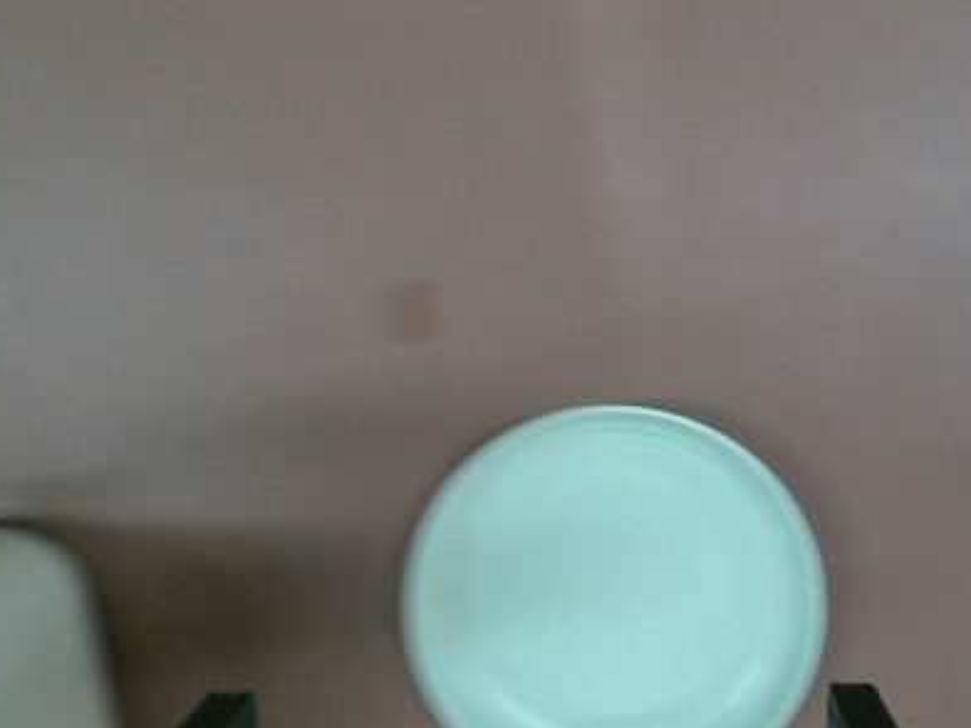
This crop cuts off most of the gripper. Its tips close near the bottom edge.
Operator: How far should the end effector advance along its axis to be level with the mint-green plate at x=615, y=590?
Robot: roughly 306 millimeters
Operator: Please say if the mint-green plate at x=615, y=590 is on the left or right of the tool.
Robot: right
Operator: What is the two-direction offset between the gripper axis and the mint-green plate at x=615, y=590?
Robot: right: 13 millimeters, down: 85 millimeters
